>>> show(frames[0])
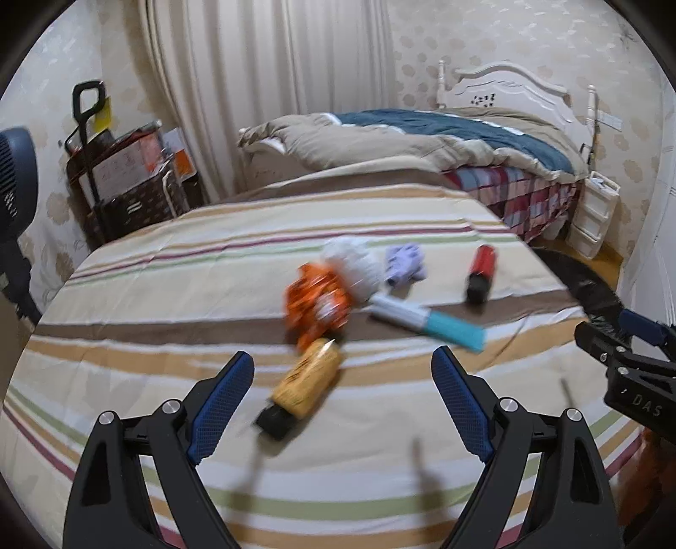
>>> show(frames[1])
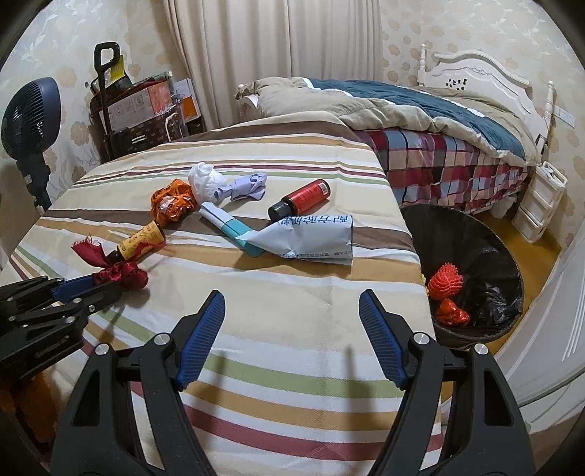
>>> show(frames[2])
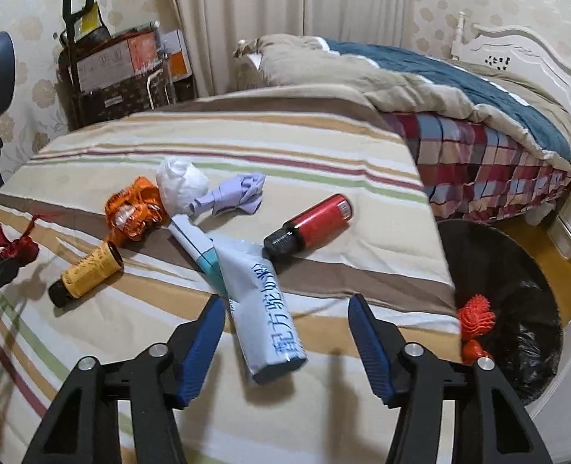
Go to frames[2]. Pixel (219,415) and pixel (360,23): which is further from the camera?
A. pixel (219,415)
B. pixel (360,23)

B.

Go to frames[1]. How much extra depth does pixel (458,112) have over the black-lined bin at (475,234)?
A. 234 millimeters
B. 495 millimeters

B.

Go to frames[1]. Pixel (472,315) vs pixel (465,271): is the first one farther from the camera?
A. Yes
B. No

B.

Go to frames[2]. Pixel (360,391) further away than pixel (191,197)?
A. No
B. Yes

A.

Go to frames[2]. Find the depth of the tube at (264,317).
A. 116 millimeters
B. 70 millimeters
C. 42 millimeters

A.

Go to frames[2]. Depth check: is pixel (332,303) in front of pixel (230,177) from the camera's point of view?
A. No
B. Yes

B.

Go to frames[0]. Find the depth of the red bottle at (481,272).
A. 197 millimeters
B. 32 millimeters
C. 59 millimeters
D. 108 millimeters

A.

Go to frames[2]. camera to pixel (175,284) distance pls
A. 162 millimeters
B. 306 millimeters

A.

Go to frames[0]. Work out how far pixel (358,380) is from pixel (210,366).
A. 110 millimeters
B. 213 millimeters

A.

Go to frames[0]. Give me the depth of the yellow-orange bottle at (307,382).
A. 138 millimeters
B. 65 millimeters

A.

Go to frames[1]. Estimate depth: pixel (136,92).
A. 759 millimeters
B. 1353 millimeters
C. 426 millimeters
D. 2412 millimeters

A.

